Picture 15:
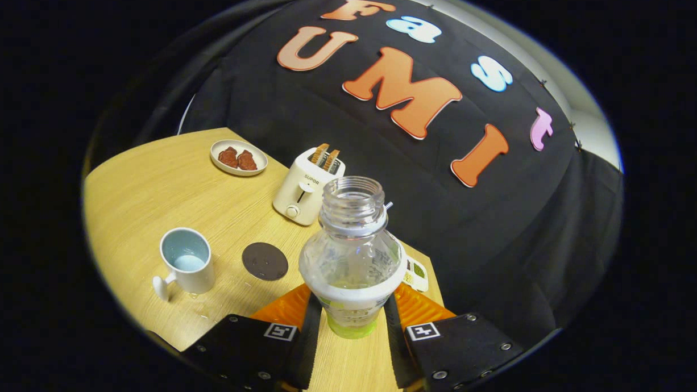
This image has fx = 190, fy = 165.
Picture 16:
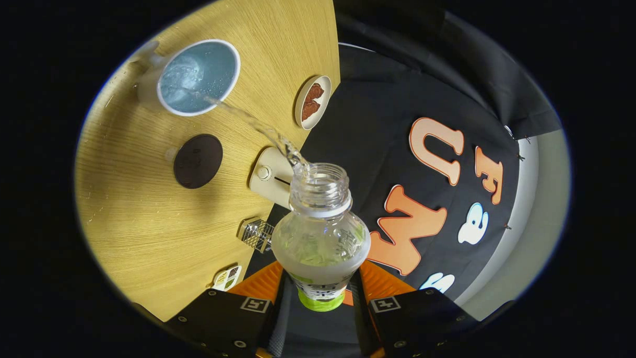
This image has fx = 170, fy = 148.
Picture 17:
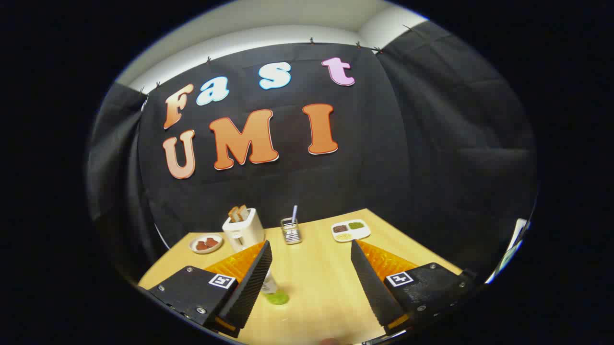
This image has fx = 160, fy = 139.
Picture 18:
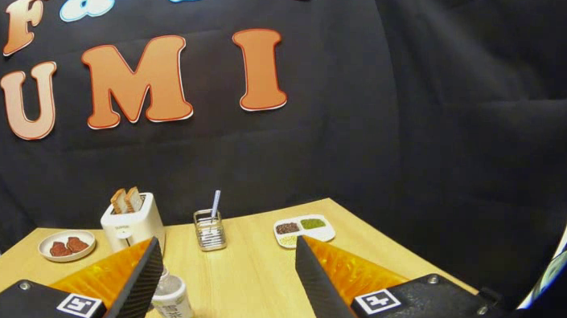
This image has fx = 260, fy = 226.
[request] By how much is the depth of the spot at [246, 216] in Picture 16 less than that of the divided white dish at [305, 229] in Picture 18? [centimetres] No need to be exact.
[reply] 20 centimetres
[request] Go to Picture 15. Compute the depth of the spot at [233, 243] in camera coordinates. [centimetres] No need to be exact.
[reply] ~31 centimetres
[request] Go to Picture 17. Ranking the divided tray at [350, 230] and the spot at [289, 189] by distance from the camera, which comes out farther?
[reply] the spot at [289, 189]
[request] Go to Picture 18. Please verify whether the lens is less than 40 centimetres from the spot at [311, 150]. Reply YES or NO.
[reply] NO
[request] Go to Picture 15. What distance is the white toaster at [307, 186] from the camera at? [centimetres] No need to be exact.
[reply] ~41 centimetres
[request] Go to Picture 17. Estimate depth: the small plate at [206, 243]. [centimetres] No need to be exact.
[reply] ~61 centimetres
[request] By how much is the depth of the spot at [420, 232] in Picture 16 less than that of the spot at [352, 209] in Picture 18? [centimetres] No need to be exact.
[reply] 38 centimetres
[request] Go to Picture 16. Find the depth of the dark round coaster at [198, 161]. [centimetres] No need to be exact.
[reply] ~22 centimetres
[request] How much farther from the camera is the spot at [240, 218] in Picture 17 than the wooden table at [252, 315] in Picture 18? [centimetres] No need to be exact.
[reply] 19 centimetres
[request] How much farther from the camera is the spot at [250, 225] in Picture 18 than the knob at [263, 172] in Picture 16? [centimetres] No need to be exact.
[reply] 38 centimetres
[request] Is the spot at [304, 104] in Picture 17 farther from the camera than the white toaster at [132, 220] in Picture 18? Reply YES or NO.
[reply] YES
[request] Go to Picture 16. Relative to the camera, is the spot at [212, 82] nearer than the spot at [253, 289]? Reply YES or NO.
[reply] NO
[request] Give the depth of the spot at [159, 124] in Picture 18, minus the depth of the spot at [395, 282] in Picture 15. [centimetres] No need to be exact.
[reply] 63 centimetres
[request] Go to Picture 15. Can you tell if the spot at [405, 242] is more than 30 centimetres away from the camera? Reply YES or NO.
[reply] YES
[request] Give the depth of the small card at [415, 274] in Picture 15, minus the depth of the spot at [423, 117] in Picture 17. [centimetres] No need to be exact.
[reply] -10 centimetres
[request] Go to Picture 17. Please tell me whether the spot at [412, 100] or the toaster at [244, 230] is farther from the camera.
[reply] the spot at [412, 100]
